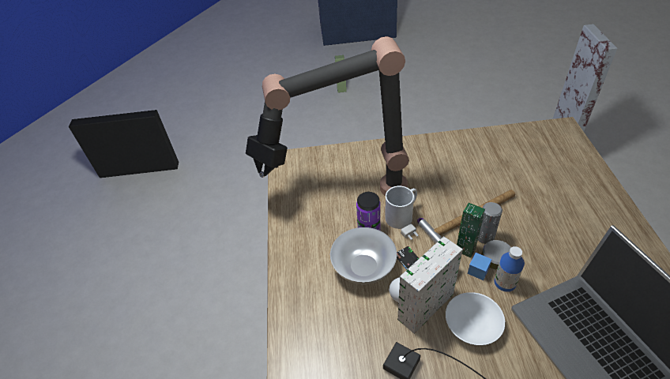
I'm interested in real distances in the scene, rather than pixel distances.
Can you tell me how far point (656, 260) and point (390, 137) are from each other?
2.674 feet

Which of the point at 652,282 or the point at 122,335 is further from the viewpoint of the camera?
the point at 122,335

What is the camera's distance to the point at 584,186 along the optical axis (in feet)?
5.02

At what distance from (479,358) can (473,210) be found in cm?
37.3

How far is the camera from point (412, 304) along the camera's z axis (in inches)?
44.79

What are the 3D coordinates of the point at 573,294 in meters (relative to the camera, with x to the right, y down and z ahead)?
(0.629, 0.279, 1.257)

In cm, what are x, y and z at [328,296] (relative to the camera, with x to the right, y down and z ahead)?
(-1.9, 29.7, 131.8)

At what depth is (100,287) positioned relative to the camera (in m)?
2.33

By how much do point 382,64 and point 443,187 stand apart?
0.55 meters

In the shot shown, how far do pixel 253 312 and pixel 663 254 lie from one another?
1.59m

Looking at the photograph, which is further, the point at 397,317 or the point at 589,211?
the point at 589,211

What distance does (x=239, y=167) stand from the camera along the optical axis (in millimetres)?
2845

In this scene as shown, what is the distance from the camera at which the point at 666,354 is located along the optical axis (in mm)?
1100

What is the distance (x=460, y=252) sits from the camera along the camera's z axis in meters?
1.14

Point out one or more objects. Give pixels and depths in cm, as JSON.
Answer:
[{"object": "bowl", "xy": [475, 318], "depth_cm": 123.8}, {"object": "mug", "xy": [400, 213], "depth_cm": 141.1}, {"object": "jar", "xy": [368, 211], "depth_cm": 135.9}, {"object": "laptop", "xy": [605, 316], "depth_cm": 120.9}]

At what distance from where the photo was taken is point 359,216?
4.558ft

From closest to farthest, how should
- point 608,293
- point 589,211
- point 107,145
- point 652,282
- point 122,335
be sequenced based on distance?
point 652,282 → point 608,293 → point 589,211 → point 122,335 → point 107,145

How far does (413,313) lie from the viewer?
1158 millimetres
